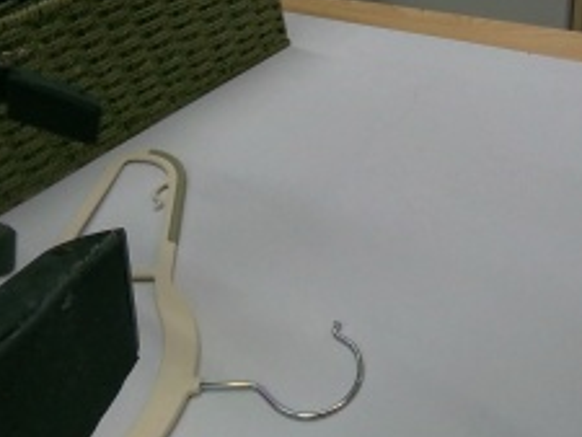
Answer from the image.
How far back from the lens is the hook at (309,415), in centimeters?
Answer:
about 24.5 centimeters
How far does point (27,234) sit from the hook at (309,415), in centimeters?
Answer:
about 25.5 centimeters
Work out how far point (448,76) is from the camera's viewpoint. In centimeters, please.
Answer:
about 44.8 centimeters
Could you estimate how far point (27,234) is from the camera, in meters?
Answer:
about 0.400 meters
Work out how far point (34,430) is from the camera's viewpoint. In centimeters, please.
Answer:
about 6.7 centimeters
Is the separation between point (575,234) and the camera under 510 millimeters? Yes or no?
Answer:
yes
